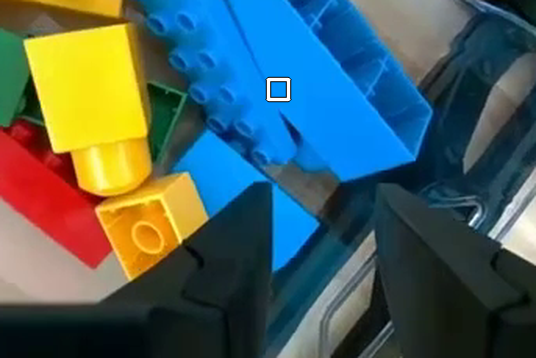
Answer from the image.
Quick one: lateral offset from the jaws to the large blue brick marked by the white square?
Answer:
About 0.010m left, I think.
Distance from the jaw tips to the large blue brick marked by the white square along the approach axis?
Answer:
About 0.086m, forward only.
